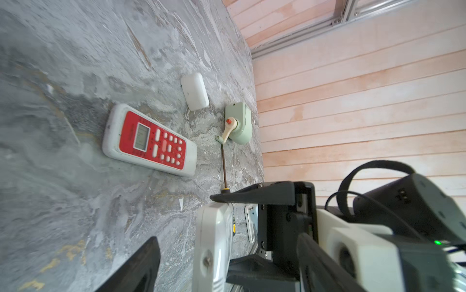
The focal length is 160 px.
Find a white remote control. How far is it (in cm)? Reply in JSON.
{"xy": [139, 141], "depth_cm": 17.9}
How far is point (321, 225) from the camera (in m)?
0.15
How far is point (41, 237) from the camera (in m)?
0.12
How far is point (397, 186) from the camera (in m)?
0.15
